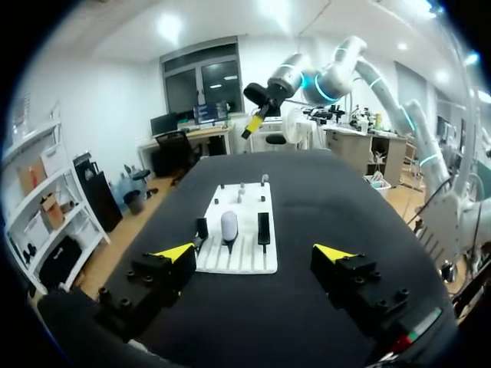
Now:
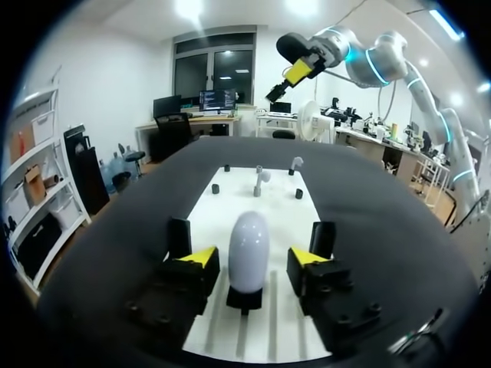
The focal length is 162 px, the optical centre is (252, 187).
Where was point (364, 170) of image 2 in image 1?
[325, 172]
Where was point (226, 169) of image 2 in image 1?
[222, 187]
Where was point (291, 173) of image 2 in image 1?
[262, 185]
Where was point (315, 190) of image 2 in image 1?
[279, 193]
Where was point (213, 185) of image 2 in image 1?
[215, 199]
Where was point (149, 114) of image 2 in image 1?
[148, 133]
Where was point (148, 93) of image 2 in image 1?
[144, 112]
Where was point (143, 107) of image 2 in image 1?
[142, 127]
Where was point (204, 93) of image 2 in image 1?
[197, 108]
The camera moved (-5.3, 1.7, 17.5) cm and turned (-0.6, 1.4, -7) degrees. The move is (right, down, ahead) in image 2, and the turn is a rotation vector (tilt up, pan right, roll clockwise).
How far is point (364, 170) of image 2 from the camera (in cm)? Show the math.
In image 1: (325, 172)
Lens distortion: too large to triangulate
Depth by eye ≈ 36.4 cm
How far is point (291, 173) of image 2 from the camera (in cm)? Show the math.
In image 1: (262, 185)
Lens distortion: small
Without the rotation = (262, 185) rotated by (0.6, -1.4, 7) degrees = (258, 184)
Disparity in x = 258 - 291 = -33 px
Pixels from centre = 258 - 252 = 6 px
Depth = (focal length * move right - pixels from centre * move ahead) / disparity = (162 * (-5.3) - 6 * 17.5) / (-33) = (-858.6 - 105) / (-33) = -963.6 / (-33) = 29.2 cm
